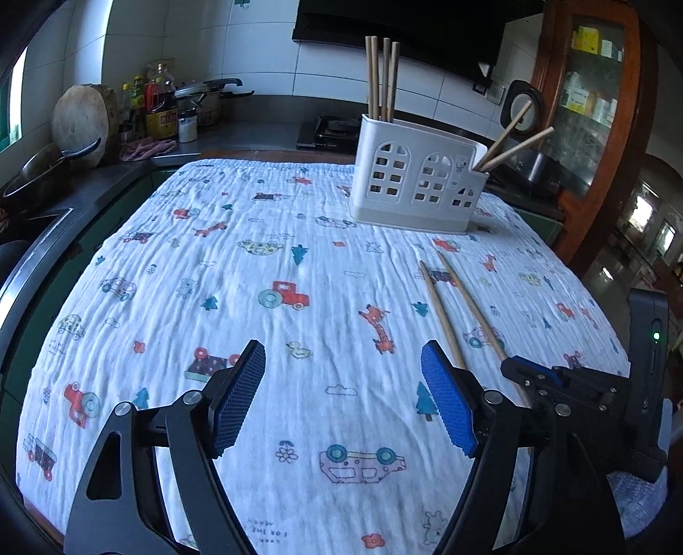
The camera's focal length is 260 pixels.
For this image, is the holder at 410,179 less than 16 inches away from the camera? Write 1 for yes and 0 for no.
1
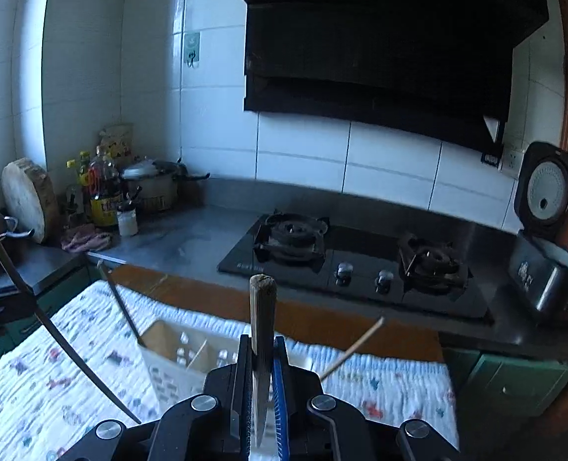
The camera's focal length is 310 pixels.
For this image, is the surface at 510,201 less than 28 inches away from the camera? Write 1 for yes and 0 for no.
0
